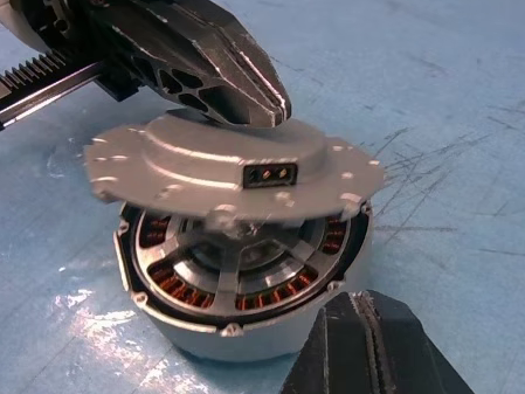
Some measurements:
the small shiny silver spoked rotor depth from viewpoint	6 inches.
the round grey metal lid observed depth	5 inches.
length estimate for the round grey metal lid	3 inches.
